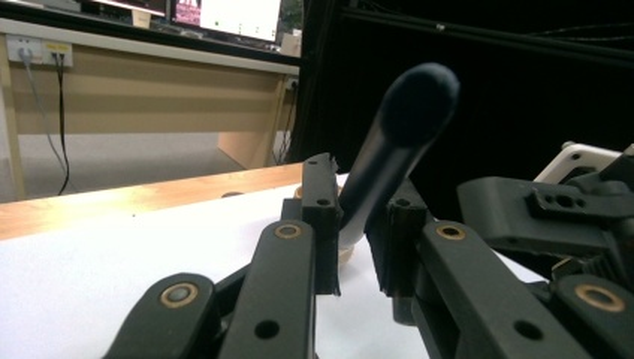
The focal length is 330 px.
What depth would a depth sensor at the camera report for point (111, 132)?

1.41 m

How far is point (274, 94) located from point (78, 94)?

0.95 m

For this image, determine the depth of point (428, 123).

0.06 m

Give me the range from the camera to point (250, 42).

2.09 m

